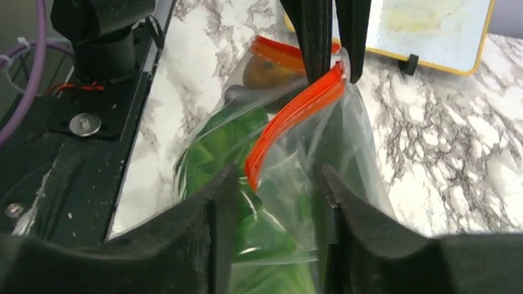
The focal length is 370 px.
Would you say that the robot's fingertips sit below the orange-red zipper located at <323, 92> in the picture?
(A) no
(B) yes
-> B
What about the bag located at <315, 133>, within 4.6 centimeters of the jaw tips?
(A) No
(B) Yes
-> B
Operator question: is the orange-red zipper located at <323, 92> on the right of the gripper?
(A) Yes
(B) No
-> A
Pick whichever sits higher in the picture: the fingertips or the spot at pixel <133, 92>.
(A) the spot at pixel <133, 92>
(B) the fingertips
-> A
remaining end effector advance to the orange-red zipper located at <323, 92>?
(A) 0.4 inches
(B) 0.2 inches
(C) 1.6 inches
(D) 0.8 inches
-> D
